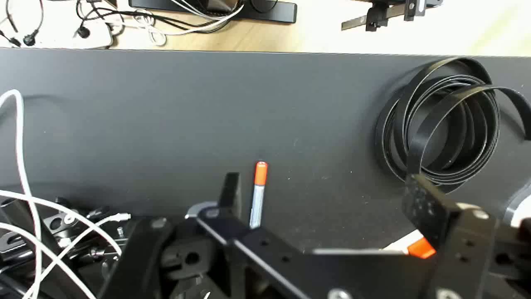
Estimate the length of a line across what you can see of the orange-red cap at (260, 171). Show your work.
Actual size ≈ 4.1 cm
Opposite edges: (259, 184), (262, 161)
Size in pixels = √((262 − 259)² + (184 − 161)²) = 23 px
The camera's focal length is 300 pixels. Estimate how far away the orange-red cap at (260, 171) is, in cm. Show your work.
Depth = focal length × actual size ÷ size in pixels = 300 × 4.1 ÷ 23 = 53.5 cm
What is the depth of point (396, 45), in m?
1.401
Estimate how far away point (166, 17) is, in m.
1.150
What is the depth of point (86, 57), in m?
0.426
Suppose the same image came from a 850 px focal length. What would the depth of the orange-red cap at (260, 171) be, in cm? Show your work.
Depth = focal length × actual size ÷ size in pixels = 850 × 4.1 ÷ 23 = 151.5 cm
